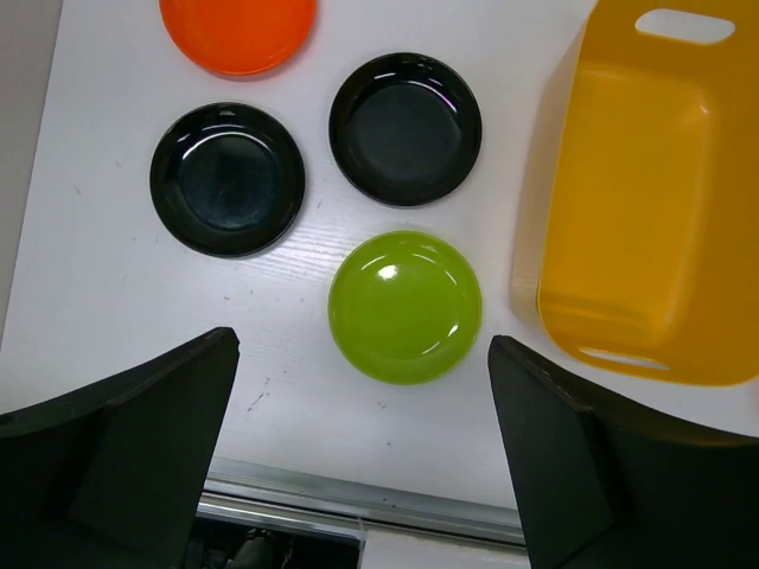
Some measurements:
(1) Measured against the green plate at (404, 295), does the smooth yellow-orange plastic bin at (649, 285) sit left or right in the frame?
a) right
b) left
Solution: a
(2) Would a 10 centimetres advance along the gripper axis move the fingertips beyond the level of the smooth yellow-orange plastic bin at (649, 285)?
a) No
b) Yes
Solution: a
